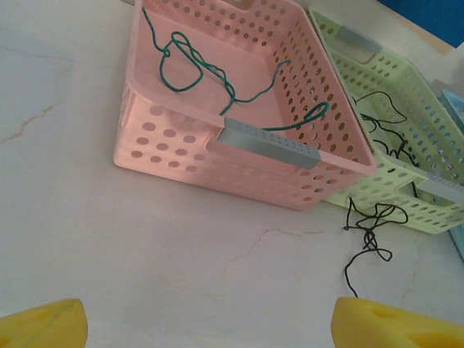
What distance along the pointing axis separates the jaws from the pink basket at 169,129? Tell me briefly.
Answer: 140 millimeters.
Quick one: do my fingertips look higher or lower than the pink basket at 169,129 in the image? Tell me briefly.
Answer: In the image, the fingertips appear lower than the pink basket at 169,129.
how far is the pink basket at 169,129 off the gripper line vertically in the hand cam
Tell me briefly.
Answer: 19 millimeters up relative to the gripper axis.
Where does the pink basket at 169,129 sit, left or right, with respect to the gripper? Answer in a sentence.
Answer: For the pink basket at 169,129, it's left.
